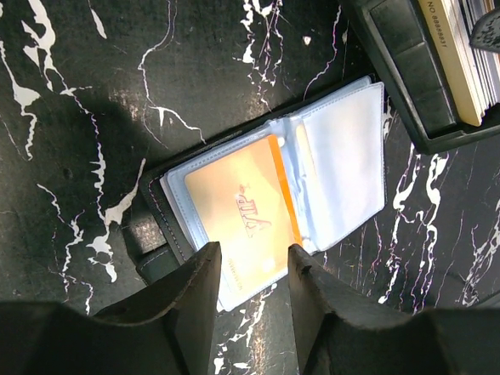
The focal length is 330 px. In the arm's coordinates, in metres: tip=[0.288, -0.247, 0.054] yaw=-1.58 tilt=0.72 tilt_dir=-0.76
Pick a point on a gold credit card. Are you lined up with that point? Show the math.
Gold credit card: at (240, 193)
Spot straight below the gripper: (222, 225)
Gap right in the picture ≈ 0.011 m
Gap up in the picture ≈ 0.016 m
Picture right, in the arm's axes = (cos(yaw), sin(yaw)) = (cos(-1.58), sin(-1.58)) = (-0.009, -1.000)
Picture up, in the arm's axes = (-sin(yaw), cos(yaw)) = (1.000, -0.009)
Move = gap right · picture right + gap up · picture up = 0.011 · (-0.009, -1.000) + 0.016 · (1.000, -0.009) = (0.016, -0.011) m
Target = tip + move = (0.288, -0.247) + (0.016, -0.011) = (0.304, -0.258) m
Distance to move = √(0.016² + (-0.011)²) = 0.019 m
Lined up (within 0.02 m)? 0.019 < 0.02, so yes
